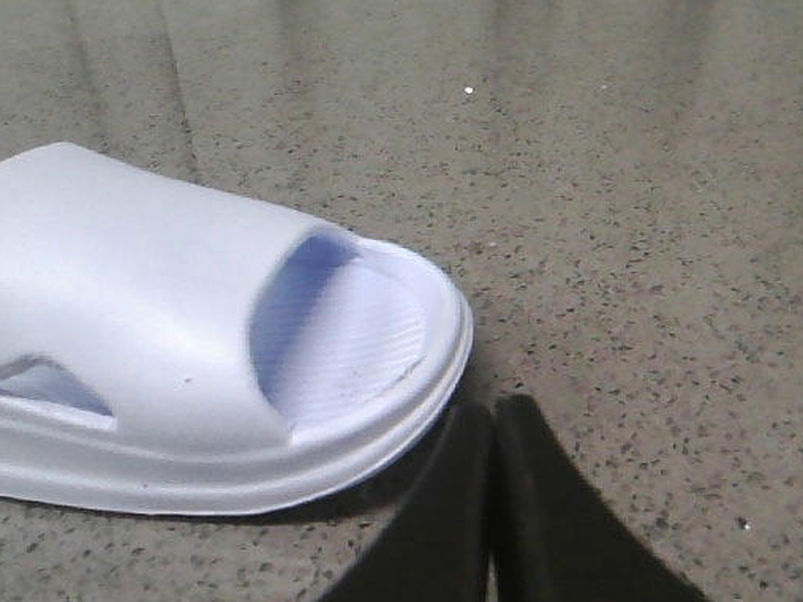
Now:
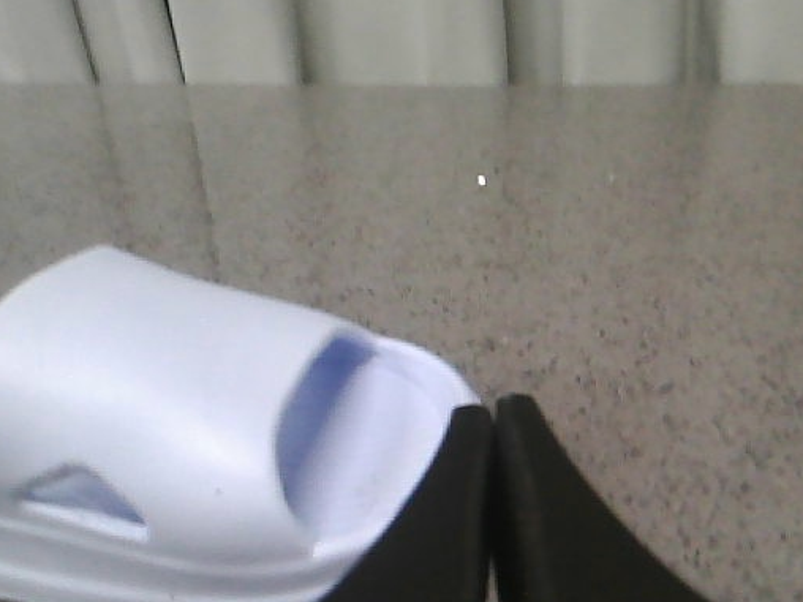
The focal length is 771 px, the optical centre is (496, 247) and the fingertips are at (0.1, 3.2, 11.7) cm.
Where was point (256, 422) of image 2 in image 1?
[228, 315]
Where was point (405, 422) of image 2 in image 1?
[389, 319]
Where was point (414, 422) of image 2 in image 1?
[399, 318]
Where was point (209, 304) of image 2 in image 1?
[177, 199]
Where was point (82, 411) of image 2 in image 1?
[42, 302]
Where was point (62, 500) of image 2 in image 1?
[24, 390]
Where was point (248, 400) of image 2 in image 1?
[220, 293]
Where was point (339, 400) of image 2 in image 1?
[318, 296]
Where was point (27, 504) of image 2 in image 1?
out of view
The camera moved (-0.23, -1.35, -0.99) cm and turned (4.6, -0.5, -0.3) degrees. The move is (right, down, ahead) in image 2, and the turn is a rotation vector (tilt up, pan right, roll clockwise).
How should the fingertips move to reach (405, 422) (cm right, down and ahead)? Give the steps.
In image 1: (389, 319)
Lens distortion: small
With the camera's turn undone = (389, 319) rotated by (-4.6, 0.5, 0.3) degrees = (394, 381)
Disparity in y = 381 - 422 = -41 px
Pixels from centre = 381 - 247 = 134 px
Depth = (focal length * move down - pixels from centre * move ahead) / disparity = (771 * (-1.35) - 134 * (-0.99)) / (-41) = (-1040.85 - (-132.66)) / (-41) = -908.19 / (-41) = 22.2 cm
Right of the camera = (x - centre x) * depth / focal length = (405 - 496) * 22.2 / 771 = -2.6 cm
Down from the camera = (y - centre y) * depth / focal length = (422 - 247) * 22.2 / 771 = 5.0 cm
From the fingertips = (right, down, depth) - fingertips = (-2.6, 5.0, 22.2) - (0.1, 3.2, 11.7) = (-2.7, 1.8, 10.5) cm
Between the fingers? no
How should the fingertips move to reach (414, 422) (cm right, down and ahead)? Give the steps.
In image 1: (399, 318)
Lens distortion: small
With the camera's turn undone = (399, 318) rotated by (-4.6, 0.5, 0.3) degrees = (404, 380)
Disparity in y = 380 - 422 = -42 px
Pixels from centre = 380 - 247 = 133 px
Depth = (focal length * move down - pixels from centre * move ahead) / disparity = (771 * (-1.35) - 133 * (-0.99)) / (-42) = (-1040.85 - (-131.67)) / (-42) = -909.18 / (-42) = 21.6 cm
Right of the camera = (x - centre x) * depth / focal length = (414 - 496) * 21.6 / 771 = -2.3 cm
Down from the camera = (y - centre y) * depth / focal length = (422 - 247) * 21.6 / 771 = 4.9 cm
From the fingertips = (right, down, depth) - fingertips = (-2.3, 4.9, 21.6) - (0.1, 3.2, 11.7) = (-2.4, 1.7, 9.9) cm
Between the fingers? no
